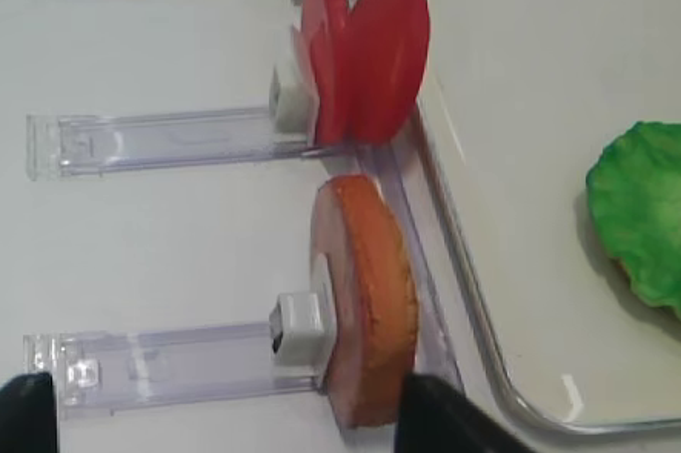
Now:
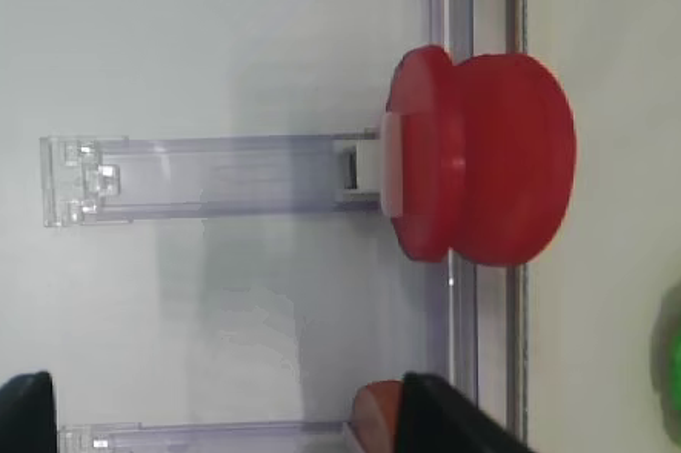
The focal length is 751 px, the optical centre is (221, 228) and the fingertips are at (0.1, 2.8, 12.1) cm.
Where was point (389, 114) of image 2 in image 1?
[300, 30]
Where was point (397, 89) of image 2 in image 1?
[304, 16]
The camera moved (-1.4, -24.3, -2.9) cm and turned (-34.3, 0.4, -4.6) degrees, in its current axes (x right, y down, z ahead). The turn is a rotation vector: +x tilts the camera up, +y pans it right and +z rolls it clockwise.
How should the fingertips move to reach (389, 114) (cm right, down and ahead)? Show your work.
In image 1: (300, 30)
Lens distortion: small
Without the rotation = (300, 30) rotated by (34.3, -0.4, 4.6) degrees = (378, -624)
Parallax in y = -624 - 114 = -738 px
Pixels from centre = -624 - 228 = -852 px
Depth = (focal length · move down - pixels from centre · move ahead) / parallax = (751 · (-24.3) - (-852) · (-2.9)) / (-738) = (-18249.3 - 2470.8) / (-738) = -20720.1 / (-738) = 28.1 cm
Right of the camera = (x - centre x) · depth / focal length = (389 - 221) · 28.1 / 751 = 6.3 cm
Down from the camera = (y - centre y) · depth / focal length = (114 - 228) · 28.1 / 751 = -4.3 cm
From the fingertips = (right, down, depth) - fingertips = (6.3, -4.3, 28.1) - (0.1, 2.8, 12.1) = (6.2, -7.1, 16.0) cm
Is that point where the fingertips would close? no
